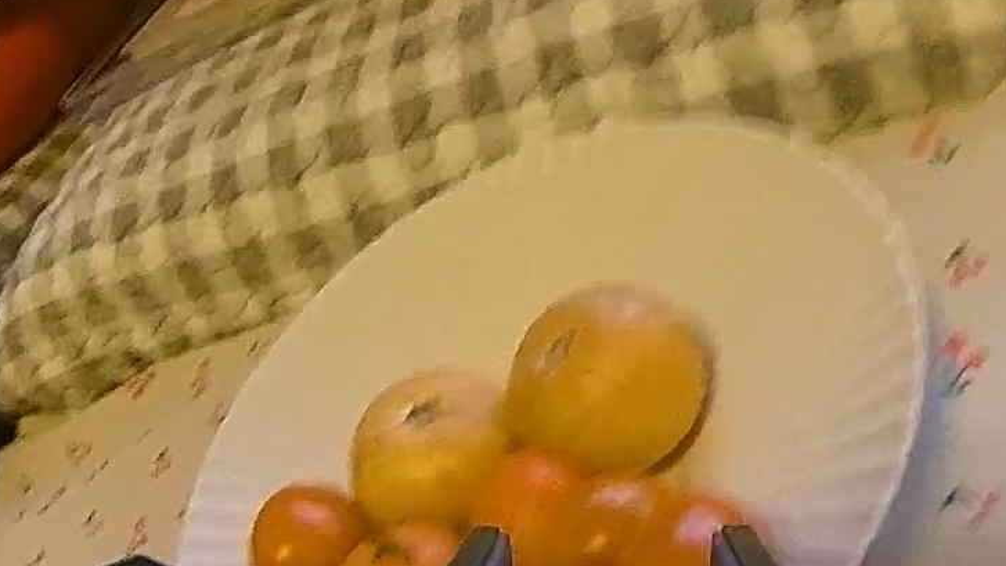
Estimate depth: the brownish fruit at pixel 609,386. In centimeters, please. 24.3 centimeters
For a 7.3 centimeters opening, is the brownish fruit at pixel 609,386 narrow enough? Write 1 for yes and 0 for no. 1
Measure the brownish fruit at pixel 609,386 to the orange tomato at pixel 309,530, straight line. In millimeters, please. 85 millimeters
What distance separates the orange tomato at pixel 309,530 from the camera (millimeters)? 249 millimeters
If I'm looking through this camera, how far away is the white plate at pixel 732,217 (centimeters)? 27.7 centimeters
